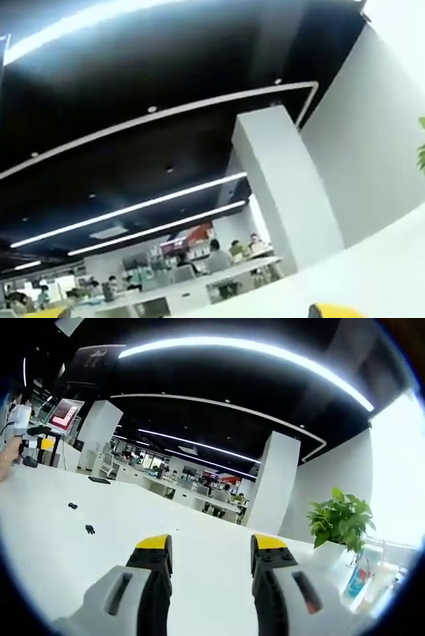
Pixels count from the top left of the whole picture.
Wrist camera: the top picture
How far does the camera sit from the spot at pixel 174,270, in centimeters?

318.8 cm

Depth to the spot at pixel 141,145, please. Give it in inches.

109.8 in

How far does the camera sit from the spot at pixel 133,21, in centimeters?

153.2 cm

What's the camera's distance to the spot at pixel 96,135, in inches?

89.9 in

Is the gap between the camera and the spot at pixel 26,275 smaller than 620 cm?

Yes

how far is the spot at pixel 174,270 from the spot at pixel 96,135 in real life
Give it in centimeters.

211.9 cm

